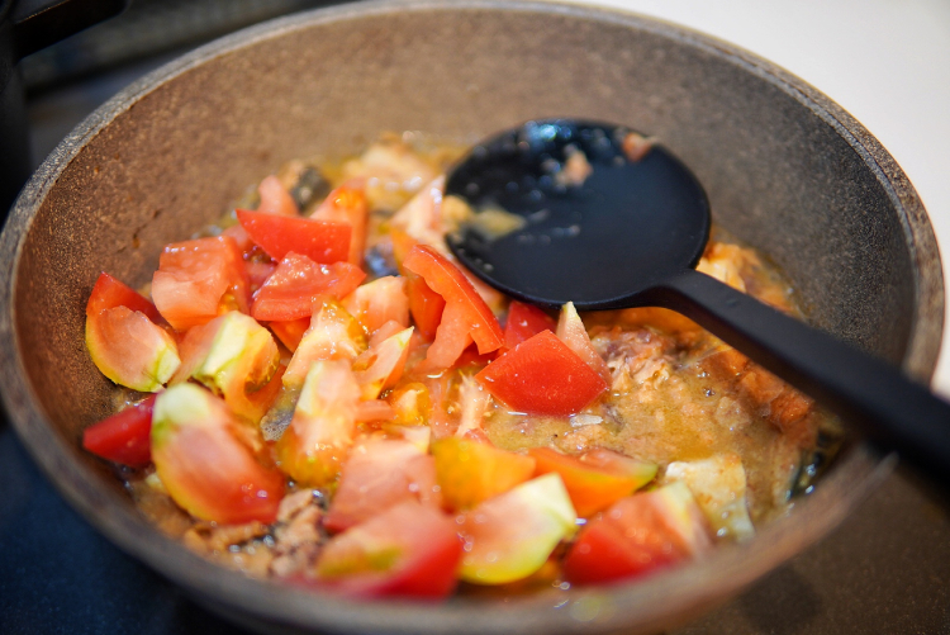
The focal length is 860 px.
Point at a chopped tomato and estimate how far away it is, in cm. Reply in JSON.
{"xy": [394, 555], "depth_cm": 18.0}
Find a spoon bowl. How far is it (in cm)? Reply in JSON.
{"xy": [580, 213], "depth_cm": 28.8}
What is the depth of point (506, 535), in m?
0.20
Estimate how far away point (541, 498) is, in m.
0.20
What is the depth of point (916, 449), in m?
0.17
